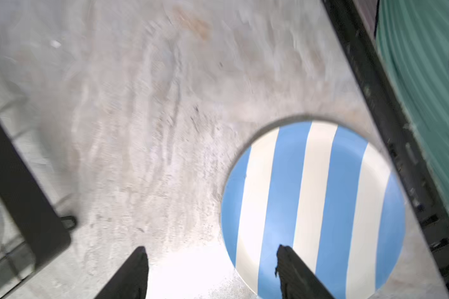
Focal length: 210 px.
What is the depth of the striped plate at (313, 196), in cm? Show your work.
True size: about 21.4 cm
Edge pixels: (221, 213), (404, 215)
Size in pixels = sqrt((404 - 221)^2 + (215 - 213)^2) = 183 px
Distance from the camera = focal length * true size / size in pixels = 210 * 21.4 / 183 = 24.6 cm
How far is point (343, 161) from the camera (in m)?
0.254
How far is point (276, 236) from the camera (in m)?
0.253
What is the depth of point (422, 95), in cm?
23.8
